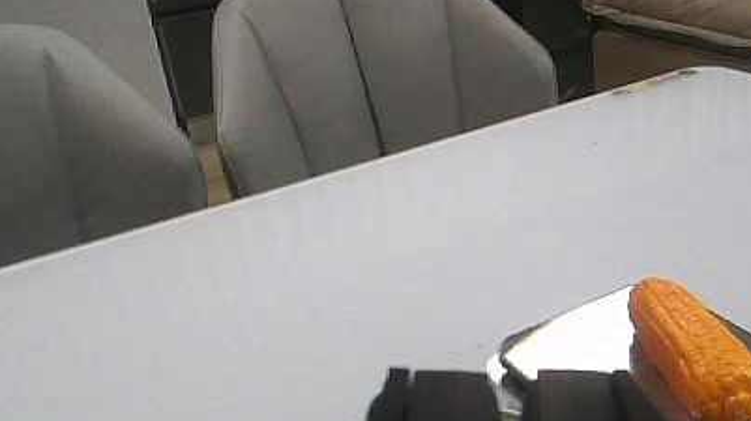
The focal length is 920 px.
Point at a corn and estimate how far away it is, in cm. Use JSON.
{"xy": [708, 369], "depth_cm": 47.6}
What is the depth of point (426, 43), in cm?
130.1
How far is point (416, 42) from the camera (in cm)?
129.9
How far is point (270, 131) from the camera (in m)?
1.17
